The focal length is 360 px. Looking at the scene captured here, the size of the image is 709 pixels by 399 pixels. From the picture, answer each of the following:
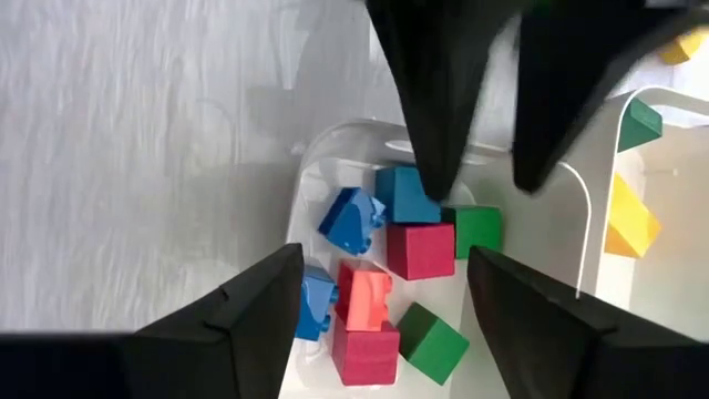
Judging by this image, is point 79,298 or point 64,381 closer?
point 64,381

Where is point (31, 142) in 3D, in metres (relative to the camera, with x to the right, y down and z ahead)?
(-0.164, -0.029, 0.180)

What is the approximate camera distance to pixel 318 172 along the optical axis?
0.710ft

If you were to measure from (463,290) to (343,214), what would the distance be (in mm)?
110

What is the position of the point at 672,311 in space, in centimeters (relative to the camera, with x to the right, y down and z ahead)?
(22.8, 8.0, 25.4)

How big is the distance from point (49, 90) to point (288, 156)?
4.93 inches

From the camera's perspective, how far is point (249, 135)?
208 millimetres

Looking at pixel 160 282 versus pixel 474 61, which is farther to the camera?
pixel 160 282

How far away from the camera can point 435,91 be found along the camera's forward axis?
10.8 cm

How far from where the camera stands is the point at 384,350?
0.197 meters

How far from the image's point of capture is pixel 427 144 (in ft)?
0.401

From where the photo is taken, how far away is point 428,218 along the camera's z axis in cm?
20.3

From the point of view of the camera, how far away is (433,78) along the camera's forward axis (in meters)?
0.107

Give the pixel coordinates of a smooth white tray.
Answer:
(298, 201)

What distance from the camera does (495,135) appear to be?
24.9 cm

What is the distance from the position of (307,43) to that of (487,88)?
0.126m

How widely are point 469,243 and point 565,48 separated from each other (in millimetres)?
114

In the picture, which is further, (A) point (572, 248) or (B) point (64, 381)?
(A) point (572, 248)
